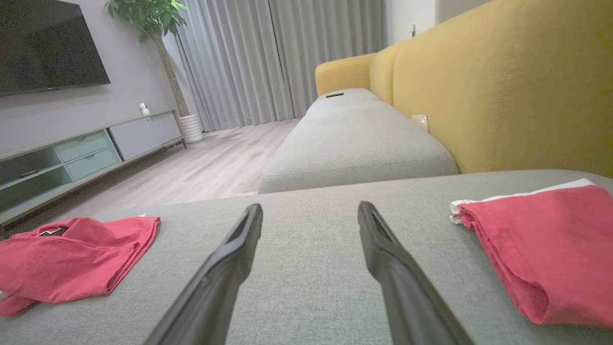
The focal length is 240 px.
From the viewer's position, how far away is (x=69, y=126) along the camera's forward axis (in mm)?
2073

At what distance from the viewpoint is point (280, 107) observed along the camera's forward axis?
3.854 metres

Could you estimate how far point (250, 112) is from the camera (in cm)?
391.9

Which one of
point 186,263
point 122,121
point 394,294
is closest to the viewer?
point 394,294

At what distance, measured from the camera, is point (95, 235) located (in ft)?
1.124

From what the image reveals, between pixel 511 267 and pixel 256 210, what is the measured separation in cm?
19.6

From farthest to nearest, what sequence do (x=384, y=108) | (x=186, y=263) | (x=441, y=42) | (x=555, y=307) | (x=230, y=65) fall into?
(x=230, y=65)
(x=384, y=108)
(x=441, y=42)
(x=186, y=263)
(x=555, y=307)

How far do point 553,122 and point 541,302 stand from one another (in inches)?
19.80

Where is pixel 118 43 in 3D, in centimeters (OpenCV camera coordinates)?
(-210.2, -144.9, 269.3)

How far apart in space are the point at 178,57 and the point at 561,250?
443.7cm

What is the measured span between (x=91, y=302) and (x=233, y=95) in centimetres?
396.1

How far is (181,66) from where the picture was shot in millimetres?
3696

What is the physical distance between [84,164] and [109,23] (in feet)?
5.736

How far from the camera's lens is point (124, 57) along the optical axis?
2.752 metres

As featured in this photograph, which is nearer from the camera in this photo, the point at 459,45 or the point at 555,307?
the point at 555,307

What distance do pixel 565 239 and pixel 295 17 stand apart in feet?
12.769

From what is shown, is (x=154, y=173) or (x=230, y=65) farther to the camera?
(x=230, y=65)

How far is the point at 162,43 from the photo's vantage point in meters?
3.106

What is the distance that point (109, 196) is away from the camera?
6.028 feet

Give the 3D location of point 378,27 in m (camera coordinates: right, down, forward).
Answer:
(0.971, -1.942, 3.317)

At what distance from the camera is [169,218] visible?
1.421 feet

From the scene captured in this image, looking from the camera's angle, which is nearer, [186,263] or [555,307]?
[555,307]

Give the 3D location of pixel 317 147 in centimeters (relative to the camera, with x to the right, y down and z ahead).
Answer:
(3.4, -7.8, 74.9)
